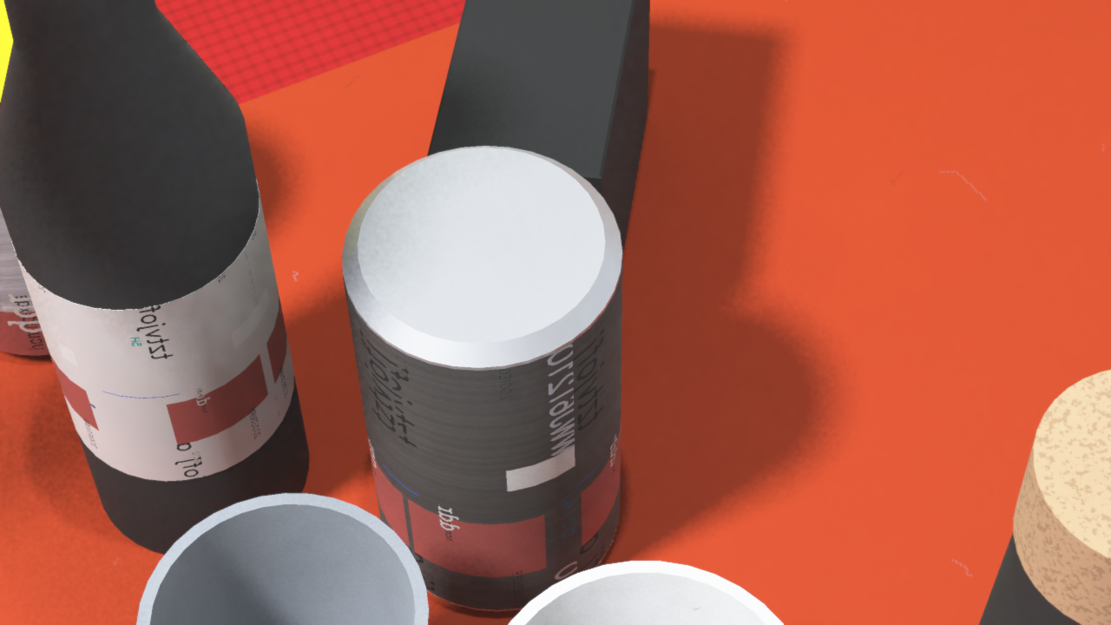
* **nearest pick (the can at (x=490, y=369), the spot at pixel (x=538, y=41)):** The can at (x=490, y=369).
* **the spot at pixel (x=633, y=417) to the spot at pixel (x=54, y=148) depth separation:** 0.149 meters.
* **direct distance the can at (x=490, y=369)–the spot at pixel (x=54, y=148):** 0.109 meters.
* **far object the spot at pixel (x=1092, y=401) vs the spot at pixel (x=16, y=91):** The spot at pixel (x=16, y=91).
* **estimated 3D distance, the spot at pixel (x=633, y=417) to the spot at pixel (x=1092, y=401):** 0.364 meters.
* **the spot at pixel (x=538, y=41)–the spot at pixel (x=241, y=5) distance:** 1.463 meters.
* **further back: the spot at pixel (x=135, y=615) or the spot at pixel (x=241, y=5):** The spot at pixel (x=241, y=5).
